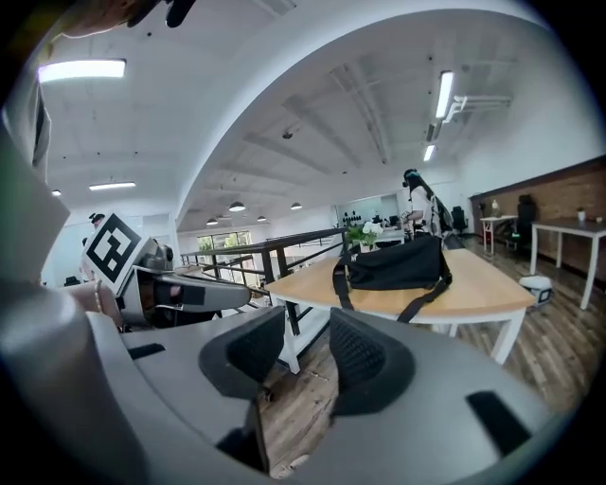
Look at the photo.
Of the surface at (292,278) and the surface at (300,227), the one sitting further away is the surface at (300,227).
The distance from the camera to the surface at (413,245) is 0.51 m.
Between the surface at (350,135) and the surface at (275,168), the one closer to the camera is the surface at (350,135).
The range from the camera to the surface at (327,224) is 6.88 m.
From the surface at (327,224) to the surface at (404,139) it is 4.71 m.
From the lens, the surface at (404,139) is about 3.50 m away.
